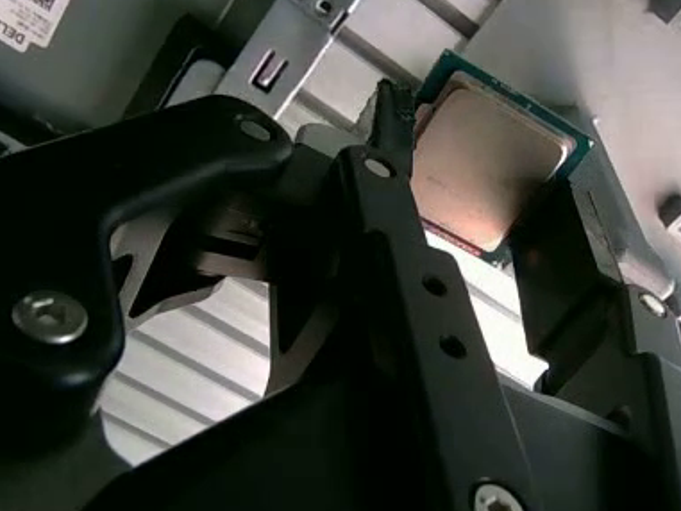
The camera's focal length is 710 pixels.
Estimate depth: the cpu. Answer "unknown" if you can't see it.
14.7 cm
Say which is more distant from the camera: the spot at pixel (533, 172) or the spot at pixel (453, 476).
The spot at pixel (533, 172)
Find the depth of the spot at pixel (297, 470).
7.0 cm
